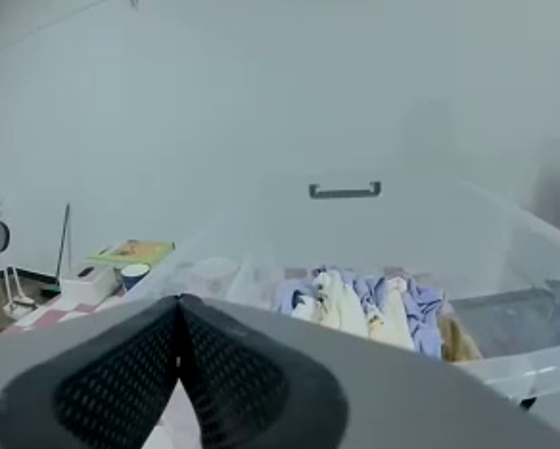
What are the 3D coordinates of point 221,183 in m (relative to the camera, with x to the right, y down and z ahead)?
(-0.318, -0.224, 1.588)

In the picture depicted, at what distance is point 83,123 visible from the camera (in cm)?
149.6

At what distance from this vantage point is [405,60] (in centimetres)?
132.8

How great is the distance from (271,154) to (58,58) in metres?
1.598

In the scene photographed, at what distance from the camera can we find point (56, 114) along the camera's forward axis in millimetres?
1471

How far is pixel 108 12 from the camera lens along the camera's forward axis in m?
1.248

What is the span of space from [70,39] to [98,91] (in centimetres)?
46.6

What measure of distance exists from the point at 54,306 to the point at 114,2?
175.0 centimetres

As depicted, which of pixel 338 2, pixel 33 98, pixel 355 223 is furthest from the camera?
pixel 33 98

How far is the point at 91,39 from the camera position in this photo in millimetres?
1304

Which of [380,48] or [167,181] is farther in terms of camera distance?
[167,181]

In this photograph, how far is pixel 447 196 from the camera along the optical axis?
692mm

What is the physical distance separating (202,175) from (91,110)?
0.871 meters

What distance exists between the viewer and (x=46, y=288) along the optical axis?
1.851 metres

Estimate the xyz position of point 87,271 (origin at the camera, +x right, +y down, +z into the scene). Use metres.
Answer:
(-0.521, 0.157, 0.702)

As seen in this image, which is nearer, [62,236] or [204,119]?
[204,119]

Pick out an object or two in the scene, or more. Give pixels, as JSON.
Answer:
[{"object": "clothes", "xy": [365, 307]}]

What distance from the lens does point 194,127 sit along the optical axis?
148.7 cm
